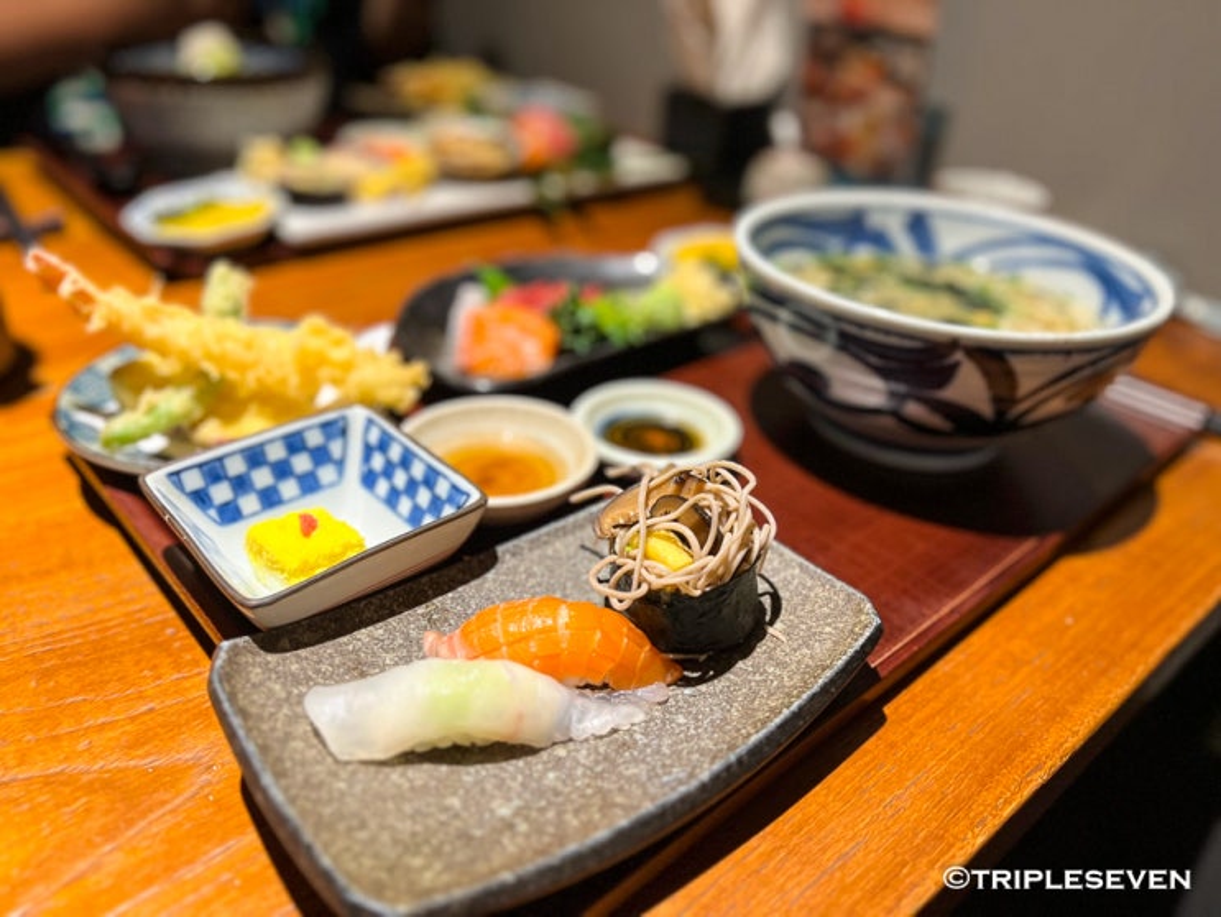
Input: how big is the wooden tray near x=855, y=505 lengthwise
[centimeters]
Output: 37.3 cm
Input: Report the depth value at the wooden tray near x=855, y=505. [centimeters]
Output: 41.5 cm
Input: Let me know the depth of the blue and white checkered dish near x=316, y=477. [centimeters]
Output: 38.7 cm
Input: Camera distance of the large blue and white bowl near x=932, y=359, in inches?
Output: 14.9 in
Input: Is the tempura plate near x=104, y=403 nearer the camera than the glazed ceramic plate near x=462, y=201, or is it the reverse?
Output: the tempura plate
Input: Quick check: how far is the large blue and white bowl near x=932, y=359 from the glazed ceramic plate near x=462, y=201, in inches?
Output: 14.5 in
